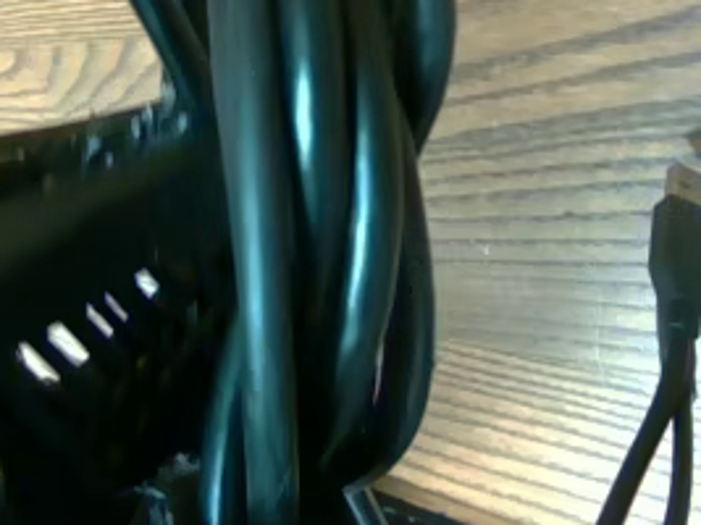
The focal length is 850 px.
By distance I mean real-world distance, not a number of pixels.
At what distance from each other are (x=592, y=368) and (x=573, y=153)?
7.2 centimetres

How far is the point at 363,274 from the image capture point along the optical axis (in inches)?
2.93

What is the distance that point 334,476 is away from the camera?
0.082 meters

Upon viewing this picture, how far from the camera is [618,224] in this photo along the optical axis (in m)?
0.255

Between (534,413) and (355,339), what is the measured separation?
24.2 centimetres

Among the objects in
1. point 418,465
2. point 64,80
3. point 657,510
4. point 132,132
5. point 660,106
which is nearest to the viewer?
point 132,132

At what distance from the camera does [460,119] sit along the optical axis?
0.893 ft

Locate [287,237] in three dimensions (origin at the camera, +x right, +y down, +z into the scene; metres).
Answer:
(-0.006, -0.002, 0.073)

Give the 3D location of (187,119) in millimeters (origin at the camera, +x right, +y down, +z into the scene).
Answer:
(-19, -17, 99)

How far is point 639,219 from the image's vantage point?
25.0 cm

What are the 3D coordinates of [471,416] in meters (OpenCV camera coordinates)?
(0.044, 0.056, 0.327)

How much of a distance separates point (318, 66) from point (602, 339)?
0.728 ft

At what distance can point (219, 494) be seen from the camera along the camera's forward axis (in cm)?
7.6

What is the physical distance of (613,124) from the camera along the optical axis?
0.242 metres

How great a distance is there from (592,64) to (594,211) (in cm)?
4.4

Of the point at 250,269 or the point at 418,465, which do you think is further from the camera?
the point at 418,465

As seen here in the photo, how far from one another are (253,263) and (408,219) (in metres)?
0.015

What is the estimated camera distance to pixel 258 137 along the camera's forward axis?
0.236 feet

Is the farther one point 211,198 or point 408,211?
point 211,198

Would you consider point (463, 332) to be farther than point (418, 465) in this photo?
No

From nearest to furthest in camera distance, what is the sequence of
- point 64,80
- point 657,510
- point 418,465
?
point 657,510 → point 418,465 → point 64,80

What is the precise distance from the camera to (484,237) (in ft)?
0.940

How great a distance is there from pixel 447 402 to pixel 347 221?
26.4 centimetres
